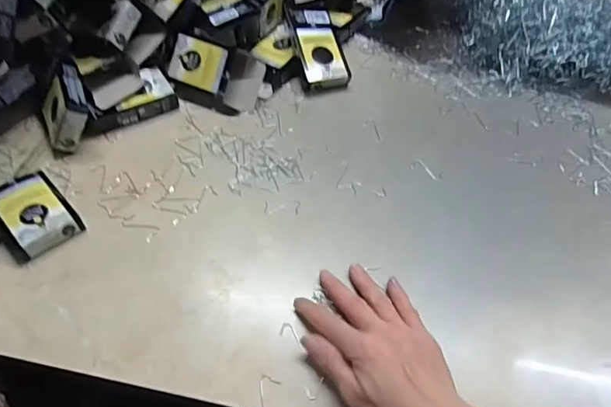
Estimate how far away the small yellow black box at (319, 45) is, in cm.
53.5
